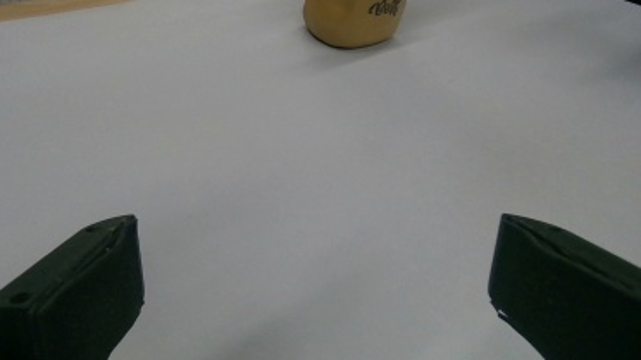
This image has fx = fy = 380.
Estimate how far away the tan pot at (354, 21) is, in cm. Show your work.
True size ~ 7.7 cm
Opposite edges: (305, 24), (397, 24)
Size in the image = 397 - 305 = 92 px
Distance = focal length * true size / size in the image = 380 * 7.7 / 92 = 31.8 cm
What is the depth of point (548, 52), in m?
0.338
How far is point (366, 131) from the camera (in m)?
0.237
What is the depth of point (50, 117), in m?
0.224
